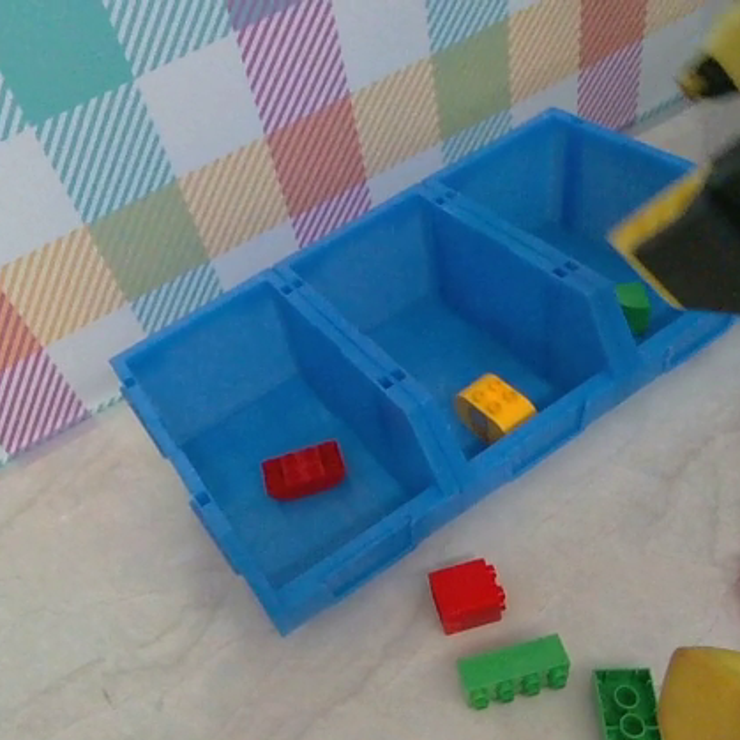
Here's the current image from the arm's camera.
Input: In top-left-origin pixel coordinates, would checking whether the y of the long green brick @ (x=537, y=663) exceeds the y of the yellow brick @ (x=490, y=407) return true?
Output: yes
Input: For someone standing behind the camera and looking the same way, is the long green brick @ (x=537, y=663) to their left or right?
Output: right
